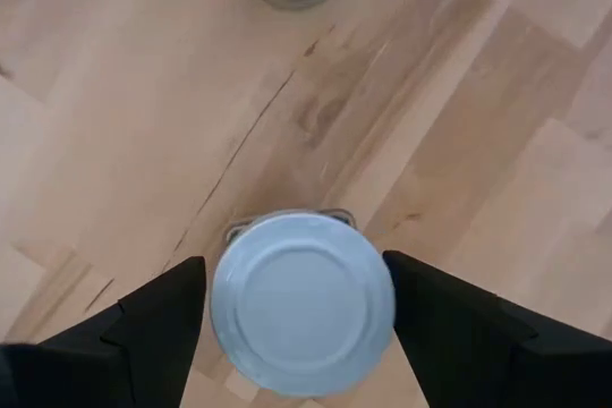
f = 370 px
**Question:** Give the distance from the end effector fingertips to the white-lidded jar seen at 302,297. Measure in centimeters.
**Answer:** 2.0 centimeters

